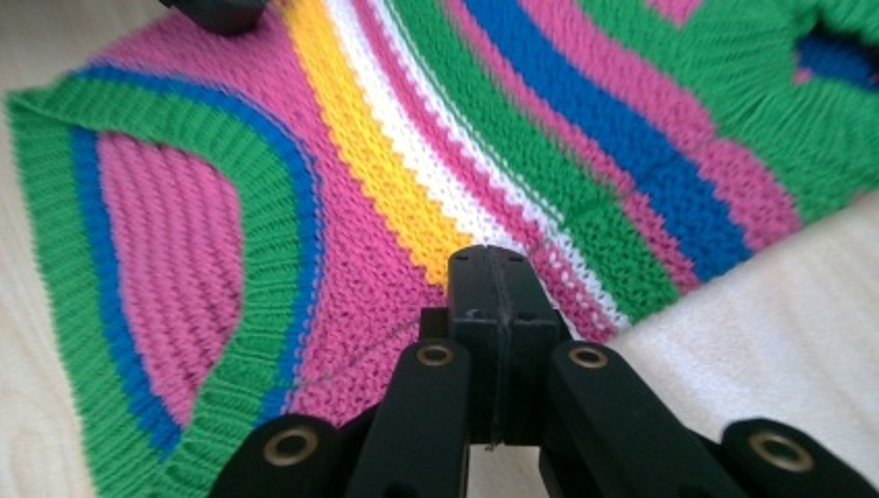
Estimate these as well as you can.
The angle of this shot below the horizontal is 72 deg.
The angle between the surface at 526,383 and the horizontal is 27 deg.
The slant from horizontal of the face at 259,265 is 9 deg.
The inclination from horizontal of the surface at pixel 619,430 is 57 deg.
